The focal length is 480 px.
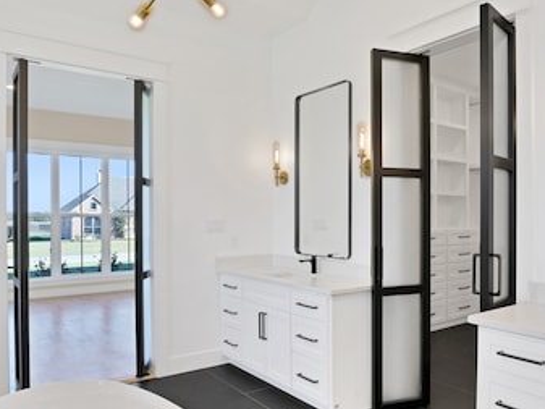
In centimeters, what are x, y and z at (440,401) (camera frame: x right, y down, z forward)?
(119, 140, 315)

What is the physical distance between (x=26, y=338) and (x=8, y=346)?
0.11 meters

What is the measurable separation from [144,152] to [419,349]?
2.70m

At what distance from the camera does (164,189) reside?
4.13 metres

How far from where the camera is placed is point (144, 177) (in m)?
4.19

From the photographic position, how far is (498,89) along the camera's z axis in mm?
2429

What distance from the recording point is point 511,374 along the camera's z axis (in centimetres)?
183

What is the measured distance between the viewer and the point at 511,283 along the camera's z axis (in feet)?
7.97

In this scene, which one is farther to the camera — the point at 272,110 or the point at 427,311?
the point at 272,110

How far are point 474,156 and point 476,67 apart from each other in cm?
104

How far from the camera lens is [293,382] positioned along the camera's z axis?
3.30 metres

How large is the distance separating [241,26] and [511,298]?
3236mm

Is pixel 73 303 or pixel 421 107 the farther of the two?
pixel 73 303

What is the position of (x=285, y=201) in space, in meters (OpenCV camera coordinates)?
(0.15, -0.02, 4.45)

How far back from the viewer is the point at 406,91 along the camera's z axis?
3.21 m

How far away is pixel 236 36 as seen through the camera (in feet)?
14.9

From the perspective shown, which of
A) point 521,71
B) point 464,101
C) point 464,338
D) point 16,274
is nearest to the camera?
point 521,71

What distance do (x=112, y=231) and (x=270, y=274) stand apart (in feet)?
19.3

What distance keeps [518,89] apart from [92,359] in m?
4.20

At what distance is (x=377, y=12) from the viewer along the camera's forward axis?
3.53 metres

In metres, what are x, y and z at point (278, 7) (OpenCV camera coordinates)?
(0.09, -1.60, 4.08)

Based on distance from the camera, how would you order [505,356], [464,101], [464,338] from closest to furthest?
[505,356]
[464,338]
[464,101]

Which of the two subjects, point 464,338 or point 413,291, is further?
point 464,338
